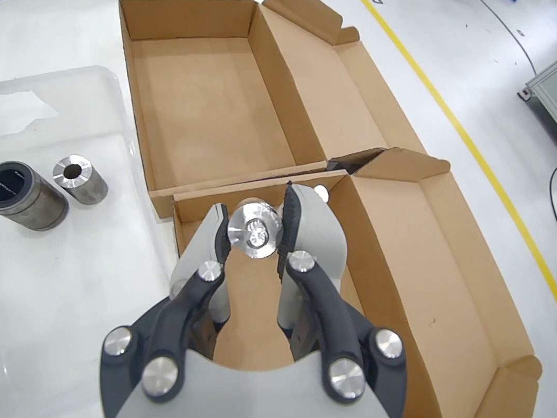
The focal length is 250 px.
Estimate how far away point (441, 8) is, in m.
2.33
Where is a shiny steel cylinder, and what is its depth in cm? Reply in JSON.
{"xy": [252, 239], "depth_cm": 11.5}
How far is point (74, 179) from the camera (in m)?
0.26
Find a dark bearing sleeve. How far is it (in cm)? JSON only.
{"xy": [23, 196], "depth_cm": 22.1}
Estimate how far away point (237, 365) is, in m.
0.27
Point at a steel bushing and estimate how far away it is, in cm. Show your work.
Position in the image: (81, 179)
Opposite edges: (60, 159), (101, 201)
Span in the image = √((101 − 60)² + (201 − 159)²) = 59 px
Actual span ≈ 6.2 cm
Distance from the camera = focal length × actual span ÷ span in the image = 250 × 6.2 ÷ 59 = 26.3 cm
